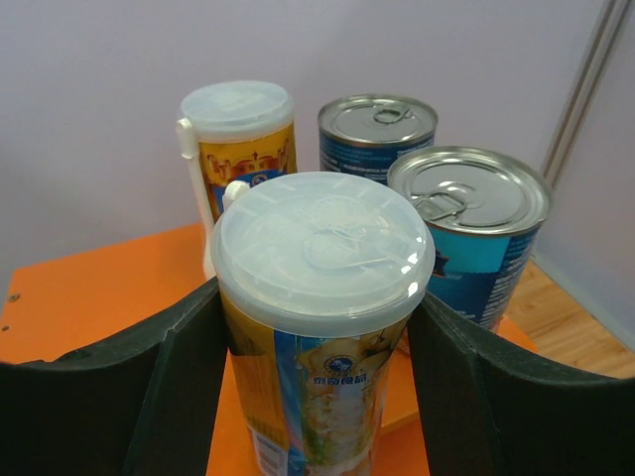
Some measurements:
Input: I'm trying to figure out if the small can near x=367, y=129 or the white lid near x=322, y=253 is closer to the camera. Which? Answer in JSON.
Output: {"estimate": "white lid"}
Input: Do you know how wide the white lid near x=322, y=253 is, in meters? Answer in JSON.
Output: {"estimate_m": 0.064}
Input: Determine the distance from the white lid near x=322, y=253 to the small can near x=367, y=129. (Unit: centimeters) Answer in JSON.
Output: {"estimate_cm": 17.9}
